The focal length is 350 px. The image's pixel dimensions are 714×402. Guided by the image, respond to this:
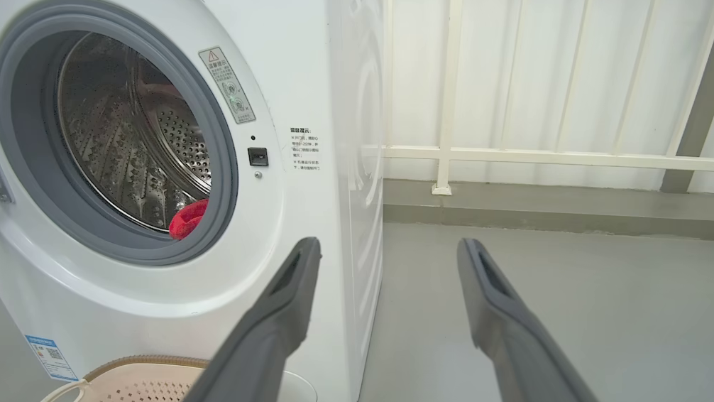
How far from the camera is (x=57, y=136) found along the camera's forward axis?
54.2 centimetres

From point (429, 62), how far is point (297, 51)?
40.91 inches

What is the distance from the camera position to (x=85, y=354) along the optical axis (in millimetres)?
601

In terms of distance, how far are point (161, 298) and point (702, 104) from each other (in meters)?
1.709

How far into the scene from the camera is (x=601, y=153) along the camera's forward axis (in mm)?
1226

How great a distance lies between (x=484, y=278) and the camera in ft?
0.288

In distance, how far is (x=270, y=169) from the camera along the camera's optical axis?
0.420m

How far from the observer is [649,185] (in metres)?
1.305

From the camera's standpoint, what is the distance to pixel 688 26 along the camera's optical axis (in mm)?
1084

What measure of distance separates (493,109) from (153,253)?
1188 mm

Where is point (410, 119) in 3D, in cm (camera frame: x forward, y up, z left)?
(135.2, 31.4, -20.4)

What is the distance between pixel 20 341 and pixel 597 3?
6.067ft

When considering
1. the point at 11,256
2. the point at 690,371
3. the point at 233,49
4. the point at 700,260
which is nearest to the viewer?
the point at 233,49

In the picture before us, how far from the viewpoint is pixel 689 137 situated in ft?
3.896

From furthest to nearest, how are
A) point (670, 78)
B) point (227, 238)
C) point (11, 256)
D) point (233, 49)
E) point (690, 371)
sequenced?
point (670, 78) > point (690, 371) > point (11, 256) > point (227, 238) > point (233, 49)

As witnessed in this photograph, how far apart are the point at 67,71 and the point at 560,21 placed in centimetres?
132.4

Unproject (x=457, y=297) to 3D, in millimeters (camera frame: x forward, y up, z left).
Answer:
(881, -251, -259)

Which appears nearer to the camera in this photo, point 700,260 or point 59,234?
point 59,234

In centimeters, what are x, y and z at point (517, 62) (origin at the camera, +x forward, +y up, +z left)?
(118.7, 47.9, -55.1)

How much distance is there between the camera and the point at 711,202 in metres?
1.179

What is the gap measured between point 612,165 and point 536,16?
1.898 ft

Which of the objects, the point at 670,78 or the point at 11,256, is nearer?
the point at 11,256
